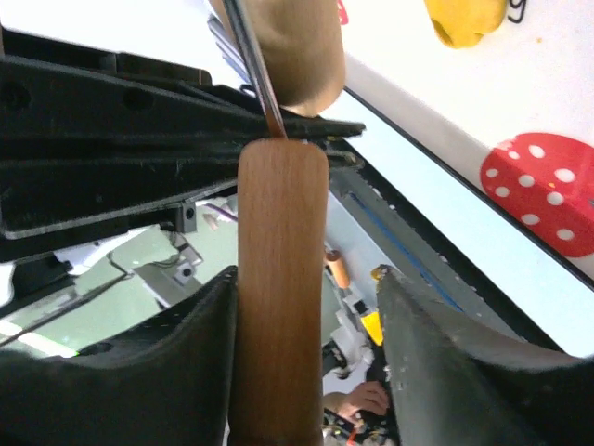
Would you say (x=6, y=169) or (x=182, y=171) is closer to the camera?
(x=6, y=169)

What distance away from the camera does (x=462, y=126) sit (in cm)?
22.4

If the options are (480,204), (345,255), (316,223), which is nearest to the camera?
(316,223)

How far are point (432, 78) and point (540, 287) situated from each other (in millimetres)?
149

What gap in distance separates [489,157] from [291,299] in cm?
15.6

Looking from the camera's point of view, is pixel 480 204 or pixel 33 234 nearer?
pixel 33 234

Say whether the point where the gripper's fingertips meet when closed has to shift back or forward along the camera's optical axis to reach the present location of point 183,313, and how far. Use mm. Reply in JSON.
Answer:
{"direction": "back", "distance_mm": 54}

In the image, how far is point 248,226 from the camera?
0.391 ft

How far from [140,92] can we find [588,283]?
205 millimetres

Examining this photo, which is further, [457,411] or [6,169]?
[6,169]

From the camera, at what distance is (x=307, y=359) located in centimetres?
11.7

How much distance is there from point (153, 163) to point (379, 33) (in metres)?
0.180

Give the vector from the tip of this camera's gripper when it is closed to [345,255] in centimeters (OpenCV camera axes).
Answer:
(9.0, 4.4, 61.7)

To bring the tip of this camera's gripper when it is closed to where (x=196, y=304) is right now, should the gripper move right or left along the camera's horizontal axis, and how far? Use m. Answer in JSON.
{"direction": "left", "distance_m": 0.030}

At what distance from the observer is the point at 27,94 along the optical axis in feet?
0.378

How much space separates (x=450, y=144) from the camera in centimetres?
23.6

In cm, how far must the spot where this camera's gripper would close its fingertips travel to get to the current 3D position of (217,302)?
4.9

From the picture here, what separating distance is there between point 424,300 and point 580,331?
19.9 cm

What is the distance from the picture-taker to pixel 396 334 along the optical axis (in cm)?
11.5

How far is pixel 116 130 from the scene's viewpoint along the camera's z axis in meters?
0.128

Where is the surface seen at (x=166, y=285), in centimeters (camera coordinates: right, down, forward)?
(-30.8, 14.9, 95.5)

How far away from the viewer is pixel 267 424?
11.3cm

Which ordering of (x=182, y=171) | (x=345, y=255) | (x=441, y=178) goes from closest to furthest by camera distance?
(x=182, y=171) → (x=441, y=178) → (x=345, y=255)

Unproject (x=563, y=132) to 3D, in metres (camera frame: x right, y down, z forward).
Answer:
(0.113, -0.038, 0.164)

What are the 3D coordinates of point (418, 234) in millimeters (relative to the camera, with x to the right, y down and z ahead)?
(118, 11, 383)

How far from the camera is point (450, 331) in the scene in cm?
8.2

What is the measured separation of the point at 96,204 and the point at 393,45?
19.5 cm
